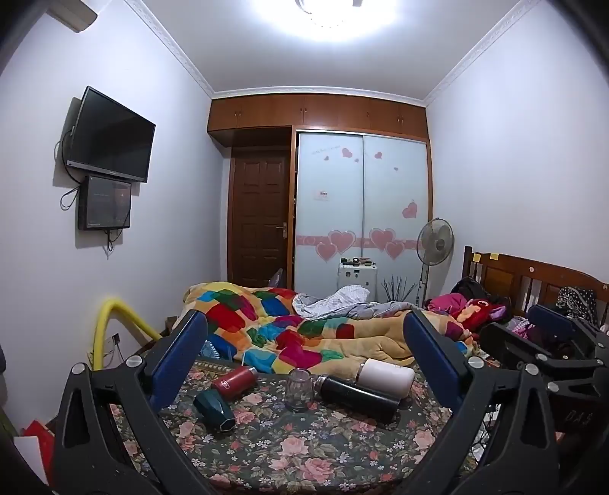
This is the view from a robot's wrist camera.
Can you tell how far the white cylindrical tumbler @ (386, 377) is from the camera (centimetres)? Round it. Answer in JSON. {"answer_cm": 47}
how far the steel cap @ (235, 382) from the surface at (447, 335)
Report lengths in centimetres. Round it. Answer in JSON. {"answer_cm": 84}
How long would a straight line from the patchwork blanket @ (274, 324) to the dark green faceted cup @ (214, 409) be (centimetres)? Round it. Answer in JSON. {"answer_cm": 73}
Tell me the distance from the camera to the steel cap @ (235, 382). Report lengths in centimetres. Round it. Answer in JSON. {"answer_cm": 48}
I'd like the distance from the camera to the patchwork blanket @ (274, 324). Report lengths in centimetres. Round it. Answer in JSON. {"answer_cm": 109}
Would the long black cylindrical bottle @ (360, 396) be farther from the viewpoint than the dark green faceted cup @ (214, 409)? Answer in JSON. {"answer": true}
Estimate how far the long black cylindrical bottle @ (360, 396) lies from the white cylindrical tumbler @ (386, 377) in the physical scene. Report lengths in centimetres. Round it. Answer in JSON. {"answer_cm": 8}
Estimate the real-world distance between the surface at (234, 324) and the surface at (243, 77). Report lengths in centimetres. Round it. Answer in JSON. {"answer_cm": 239}
